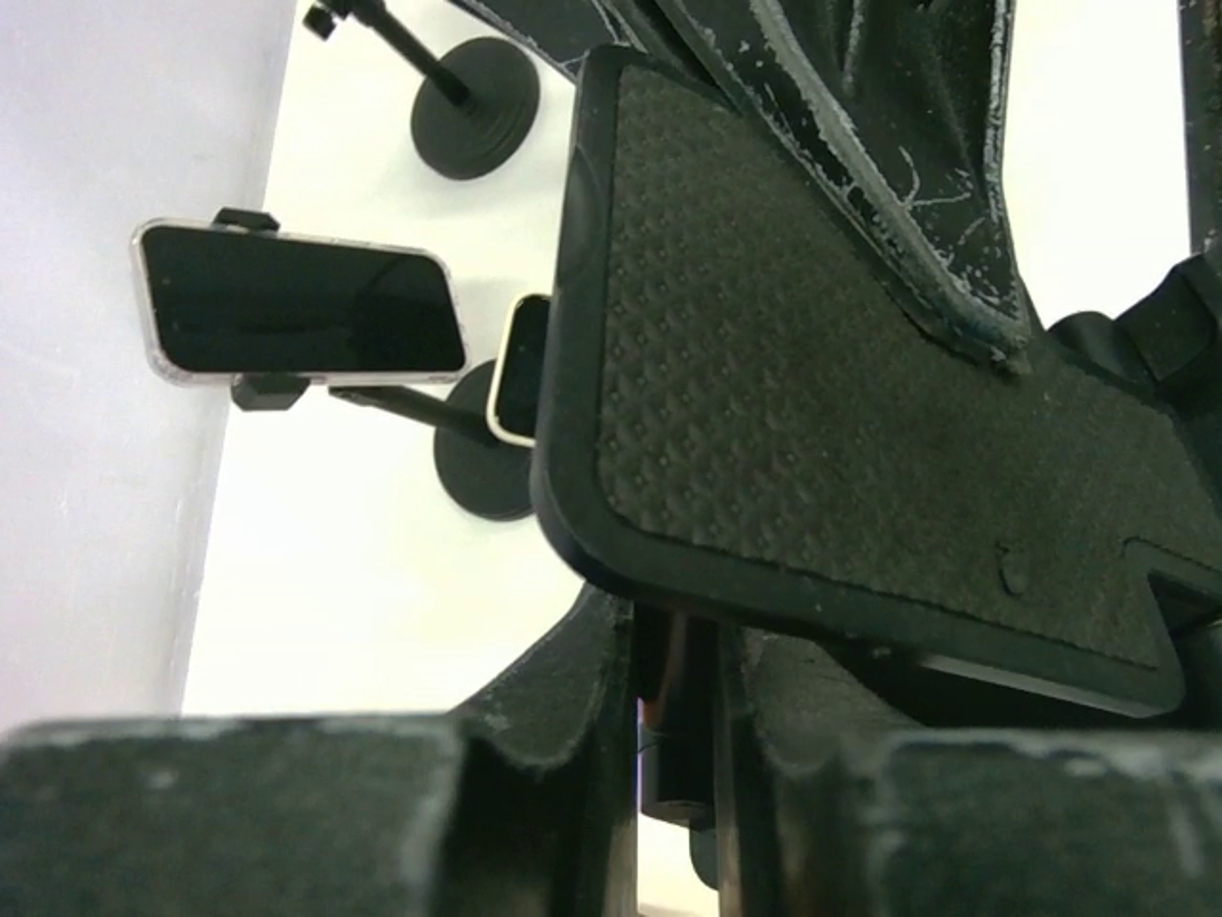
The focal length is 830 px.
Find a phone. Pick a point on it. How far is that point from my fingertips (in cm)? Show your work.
Where the fingertips would meet: at (681, 564), depth: about 14.9 cm
Phone: at (327, 310), depth: about 39.4 cm
Forward = object depth - fingertip depth = 39.4 - 14.9 = 24.5 cm
Right of the fingertips: about -17.3 cm
Down from the fingertips: about -9.1 cm
Total distance = sqrt(forward^2 + right^2 + down^2) = sqrt(24.5^2 + (-17.3)^2 + (-9.1)^2) = 31.3 cm
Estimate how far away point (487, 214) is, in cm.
61.0
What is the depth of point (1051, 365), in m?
0.105
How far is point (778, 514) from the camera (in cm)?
6.7
